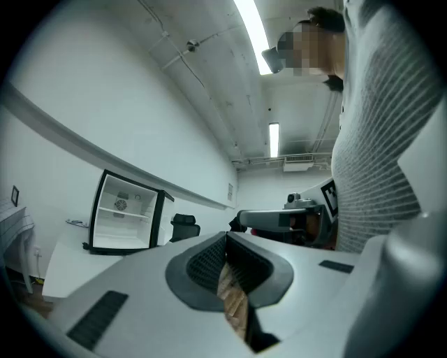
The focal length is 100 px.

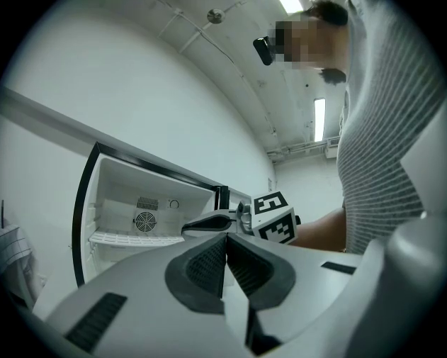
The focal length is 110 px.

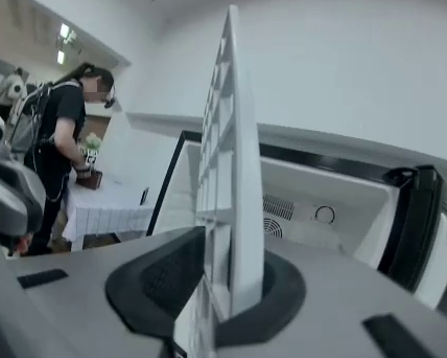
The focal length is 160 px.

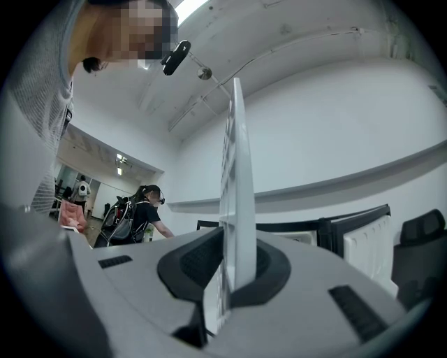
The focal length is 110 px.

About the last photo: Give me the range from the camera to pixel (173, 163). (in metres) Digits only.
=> 2.39
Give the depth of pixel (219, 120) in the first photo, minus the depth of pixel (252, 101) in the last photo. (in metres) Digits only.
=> 0.88
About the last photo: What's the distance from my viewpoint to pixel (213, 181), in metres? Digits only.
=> 1.26
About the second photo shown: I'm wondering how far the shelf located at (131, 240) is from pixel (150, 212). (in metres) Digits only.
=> 0.16
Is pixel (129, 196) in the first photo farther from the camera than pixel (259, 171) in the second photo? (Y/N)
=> N
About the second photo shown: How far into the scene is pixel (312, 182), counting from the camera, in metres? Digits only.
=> 2.68
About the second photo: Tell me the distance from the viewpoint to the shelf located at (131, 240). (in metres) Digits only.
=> 0.23
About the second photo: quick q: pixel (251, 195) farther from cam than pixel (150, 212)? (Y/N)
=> Y
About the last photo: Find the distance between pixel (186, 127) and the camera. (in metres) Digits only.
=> 2.34
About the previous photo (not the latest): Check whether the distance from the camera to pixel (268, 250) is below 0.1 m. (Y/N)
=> Y
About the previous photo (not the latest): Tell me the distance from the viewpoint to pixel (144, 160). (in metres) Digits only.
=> 1.53
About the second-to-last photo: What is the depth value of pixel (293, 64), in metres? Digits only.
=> 0.73
